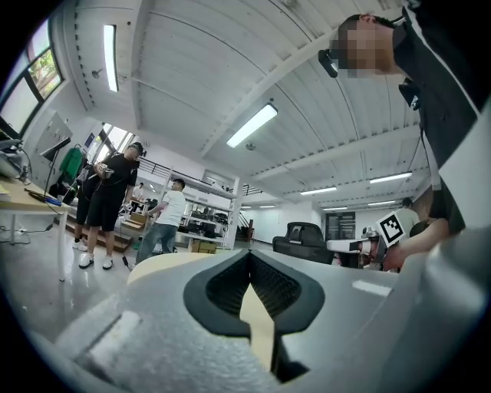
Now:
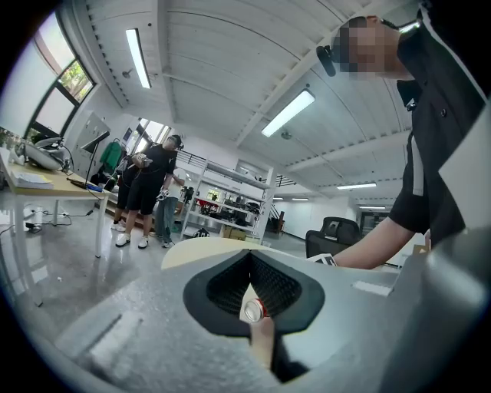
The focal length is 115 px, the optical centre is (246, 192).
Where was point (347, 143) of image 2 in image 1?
[307, 153]
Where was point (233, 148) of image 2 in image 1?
[198, 158]
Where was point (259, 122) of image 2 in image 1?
[225, 133]
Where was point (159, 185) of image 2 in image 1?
[120, 198]
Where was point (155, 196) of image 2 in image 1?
[117, 211]
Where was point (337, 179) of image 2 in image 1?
[300, 186]
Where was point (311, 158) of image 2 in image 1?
[274, 167]
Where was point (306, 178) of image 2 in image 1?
[271, 186]
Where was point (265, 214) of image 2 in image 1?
[233, 224]
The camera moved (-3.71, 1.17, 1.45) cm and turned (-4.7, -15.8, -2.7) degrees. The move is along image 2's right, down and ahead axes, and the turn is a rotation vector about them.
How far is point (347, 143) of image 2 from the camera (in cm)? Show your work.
Same point in image 1: (307, 153)
Lens distortion: too large to triangulate
Depth ≈ 186.6 cm
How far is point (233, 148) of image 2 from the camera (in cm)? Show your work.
Same point in image 1: (198, 158)
Lens distortion: small
With the camera's turn undone = (198, 158) rotated by (4.7, 15.8, 2.7) degrees = (233, 149)
Parallax in y = 149 - 148 = 1 px, too small to triangulate
Depth ≈ 326.6 cm
